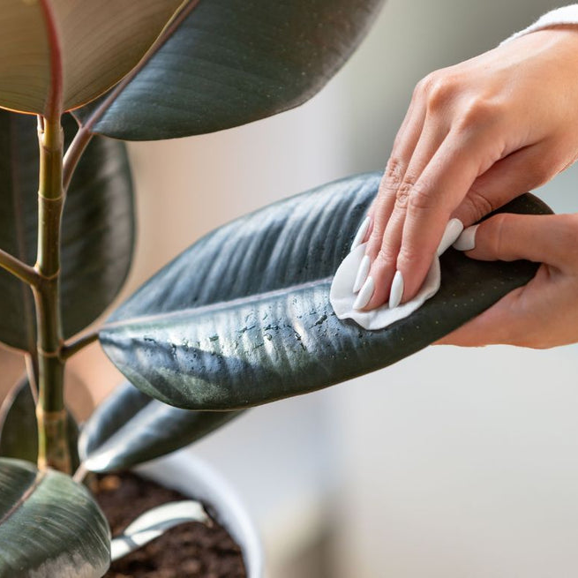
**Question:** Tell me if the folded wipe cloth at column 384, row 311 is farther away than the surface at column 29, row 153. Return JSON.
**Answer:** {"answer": false}

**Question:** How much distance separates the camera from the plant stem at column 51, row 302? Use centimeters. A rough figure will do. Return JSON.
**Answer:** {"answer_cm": 68}

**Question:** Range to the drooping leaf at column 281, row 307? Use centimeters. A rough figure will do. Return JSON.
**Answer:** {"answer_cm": 62}

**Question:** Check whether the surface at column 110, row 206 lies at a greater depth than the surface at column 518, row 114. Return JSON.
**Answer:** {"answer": true}

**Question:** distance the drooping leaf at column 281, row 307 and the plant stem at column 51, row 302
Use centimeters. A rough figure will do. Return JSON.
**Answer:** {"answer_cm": 13}

